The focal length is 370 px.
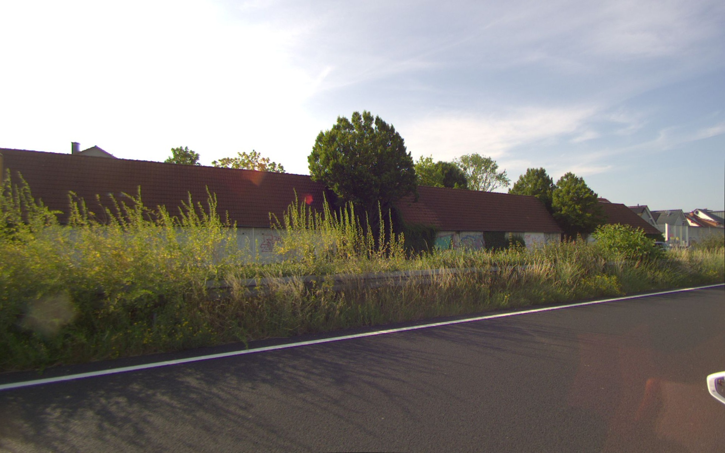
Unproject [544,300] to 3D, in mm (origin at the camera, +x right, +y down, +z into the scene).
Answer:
(3886, 1485, 8066)

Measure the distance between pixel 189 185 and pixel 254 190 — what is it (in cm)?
414

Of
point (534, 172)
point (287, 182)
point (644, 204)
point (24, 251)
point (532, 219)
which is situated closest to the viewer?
point (24, 251)

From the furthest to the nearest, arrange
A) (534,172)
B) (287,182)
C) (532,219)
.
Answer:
(534,172)
(532,219)
(287,182)

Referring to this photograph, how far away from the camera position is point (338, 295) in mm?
6651

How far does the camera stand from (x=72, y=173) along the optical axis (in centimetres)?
2129

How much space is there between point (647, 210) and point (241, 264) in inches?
3466

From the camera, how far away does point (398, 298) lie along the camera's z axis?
680 cm

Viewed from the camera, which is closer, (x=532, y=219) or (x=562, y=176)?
(x=532, y=219)

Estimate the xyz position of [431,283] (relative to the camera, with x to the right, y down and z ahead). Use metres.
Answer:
(1.37, 1.07, 7.70)

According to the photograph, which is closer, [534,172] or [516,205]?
[516,205]

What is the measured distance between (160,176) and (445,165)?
58.8 m

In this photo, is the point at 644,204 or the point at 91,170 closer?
the point at 91,170

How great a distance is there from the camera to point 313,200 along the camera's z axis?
27.8m

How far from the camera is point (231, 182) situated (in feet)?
84.3

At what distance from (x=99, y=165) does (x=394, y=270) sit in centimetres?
2272

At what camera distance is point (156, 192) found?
896 inches

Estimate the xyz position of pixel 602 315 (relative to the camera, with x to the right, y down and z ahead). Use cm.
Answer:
(432, 151, 675)

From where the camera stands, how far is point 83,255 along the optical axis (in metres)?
5.56

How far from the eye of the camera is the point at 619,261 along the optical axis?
38.9 feet

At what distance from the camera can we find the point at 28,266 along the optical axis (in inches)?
172

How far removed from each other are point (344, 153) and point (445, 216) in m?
12.2

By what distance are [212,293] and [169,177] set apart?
2126cm
